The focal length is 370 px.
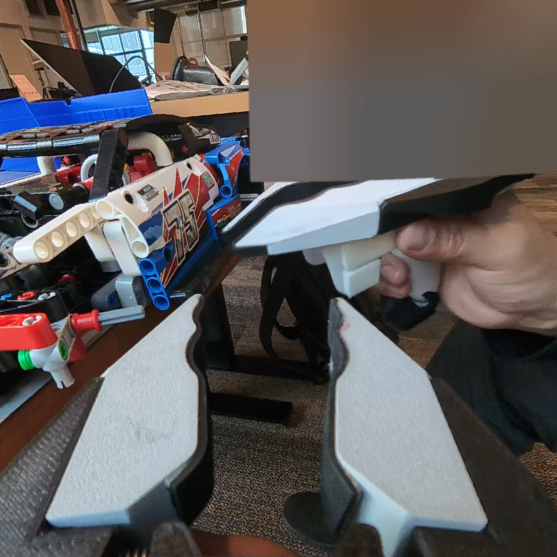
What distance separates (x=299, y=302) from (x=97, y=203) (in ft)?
2.778

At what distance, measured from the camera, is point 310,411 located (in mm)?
986

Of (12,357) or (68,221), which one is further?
(68,221)

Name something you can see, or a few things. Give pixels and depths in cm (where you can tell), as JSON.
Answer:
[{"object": "partly built lego car", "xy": [164, 219], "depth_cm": 15.9}, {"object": "blue bin", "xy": [46, 114]}]

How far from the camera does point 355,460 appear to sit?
67 millimetres

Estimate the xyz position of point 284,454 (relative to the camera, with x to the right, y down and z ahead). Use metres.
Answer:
(0.015, 0.443, 0.858)

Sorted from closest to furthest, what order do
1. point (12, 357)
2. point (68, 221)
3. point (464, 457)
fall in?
point (464, 457), point (12, 357), point (68, 221)

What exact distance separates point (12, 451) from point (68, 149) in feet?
0.415

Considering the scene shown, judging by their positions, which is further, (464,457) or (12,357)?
(12,357)

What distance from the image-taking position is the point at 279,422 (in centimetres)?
93.1

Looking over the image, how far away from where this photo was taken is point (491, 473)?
65 millimetres

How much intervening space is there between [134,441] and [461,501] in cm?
6.3

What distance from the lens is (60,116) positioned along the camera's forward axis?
84.0 cm

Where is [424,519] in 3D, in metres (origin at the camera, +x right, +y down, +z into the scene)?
(0.025, 0.041, 0.057)

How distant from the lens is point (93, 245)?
0.477 ft

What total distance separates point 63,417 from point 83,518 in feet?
0.088

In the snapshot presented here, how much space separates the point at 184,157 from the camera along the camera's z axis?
22.0 centimetres

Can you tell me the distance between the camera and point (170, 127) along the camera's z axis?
0.213 m
